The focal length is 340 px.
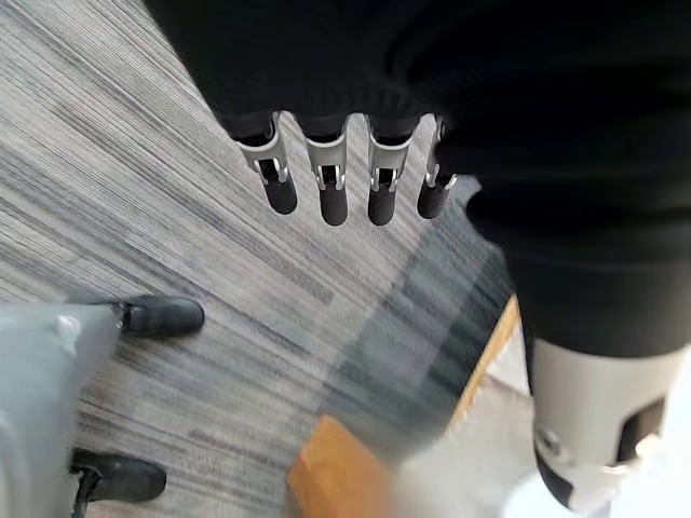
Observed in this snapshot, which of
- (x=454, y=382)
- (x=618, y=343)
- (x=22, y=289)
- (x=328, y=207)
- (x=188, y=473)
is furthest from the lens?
(x=454, y=382)

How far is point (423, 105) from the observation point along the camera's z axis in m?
0.062

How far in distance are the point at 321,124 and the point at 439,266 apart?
2.296 ft

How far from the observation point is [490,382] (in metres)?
0.445

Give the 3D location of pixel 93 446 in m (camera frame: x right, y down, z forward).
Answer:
(-0.391, 0.254, 0.509)

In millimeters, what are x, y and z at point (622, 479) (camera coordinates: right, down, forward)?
(55, 41, 68)

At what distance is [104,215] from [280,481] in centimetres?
55.4

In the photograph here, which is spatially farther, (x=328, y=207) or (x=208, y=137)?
(x=208, y=137)

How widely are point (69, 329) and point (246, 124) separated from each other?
0.935 ft

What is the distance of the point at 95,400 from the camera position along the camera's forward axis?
0.506m

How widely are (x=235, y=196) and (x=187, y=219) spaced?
0.283ft

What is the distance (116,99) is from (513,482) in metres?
0.717

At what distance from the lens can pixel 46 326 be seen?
253 mm

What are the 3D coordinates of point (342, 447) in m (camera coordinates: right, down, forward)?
(-0.018, 0.301, 0.601)

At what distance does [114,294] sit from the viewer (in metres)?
0.512

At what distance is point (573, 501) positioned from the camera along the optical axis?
0.249ft

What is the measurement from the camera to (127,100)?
19.81 inches

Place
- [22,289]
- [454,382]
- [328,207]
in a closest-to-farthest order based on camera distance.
[328,207] < [22,289] < [454,382]

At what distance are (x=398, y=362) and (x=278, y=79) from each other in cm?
73.1

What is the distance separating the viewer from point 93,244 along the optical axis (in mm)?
497

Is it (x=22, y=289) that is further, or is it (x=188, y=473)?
(x=188, y=473)

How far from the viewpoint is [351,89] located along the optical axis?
0.065m
